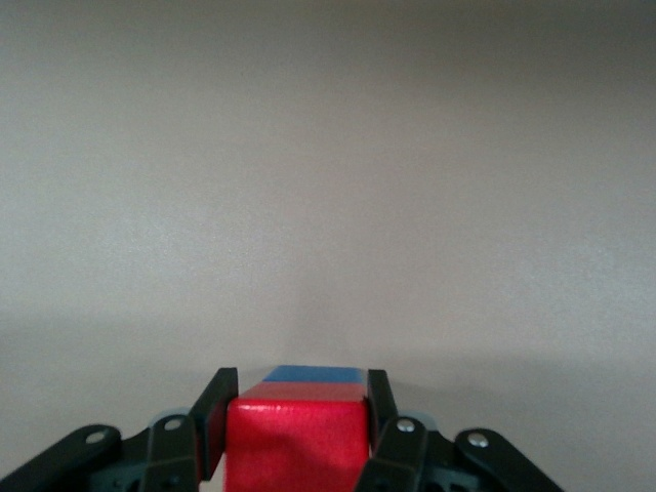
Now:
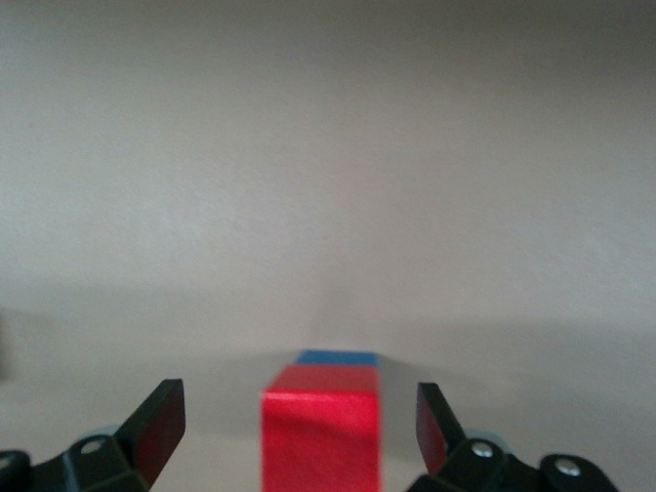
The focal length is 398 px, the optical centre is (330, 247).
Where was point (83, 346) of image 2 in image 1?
[22, 365]
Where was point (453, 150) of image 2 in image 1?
[440, 152]
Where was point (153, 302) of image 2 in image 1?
[108, 313]
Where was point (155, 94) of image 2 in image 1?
[122, 88]
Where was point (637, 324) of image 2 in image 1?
[635, 336]
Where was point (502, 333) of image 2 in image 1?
[495, 346]
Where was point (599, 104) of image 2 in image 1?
[585, 109]
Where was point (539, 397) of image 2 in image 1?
[536, 417]
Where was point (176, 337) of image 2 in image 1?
[133, 353]
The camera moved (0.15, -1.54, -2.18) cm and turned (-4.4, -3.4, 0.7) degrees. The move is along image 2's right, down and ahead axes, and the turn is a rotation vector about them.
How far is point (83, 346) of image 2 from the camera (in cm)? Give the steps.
In image 1: (22, 365)
Lens distortion: small
With the camera's turn undone = (22, 365) rotated by (4.4, 3.4, -0.7) degrees = (65, 332)
Disparity in x = 65 - 83 = -18 px
Pixels from centre = 65 - 330 = -265 px
Depth = (focal length * move right - pixels from centre * move ahead) / disparity = (398 * 0.15 - (-265) * (-2.18)) / (-18) = (59.7 - 577.7) / (-18) = -518 / (-18) = 28.8 cm
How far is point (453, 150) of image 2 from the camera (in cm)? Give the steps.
In image 1: (440, 152)
Lens distortion: small
With the camera's turn undone = (440, 152) rotated by (4.4, 3.4, -0.7) degrees = (467, 115)
Disparity in y = 115 - 150 = -35 px
Pixels from centre = 115 - 247 = -132 px
Depth = (focal length * move down - pixels from centre * move ahead) / disparity = (398 * (-1.54) - (-132) * (-2.18)) / (-35) = (-612.92 - 287.76) / (-35) = -900.68 / (-35) = 25.7 cm
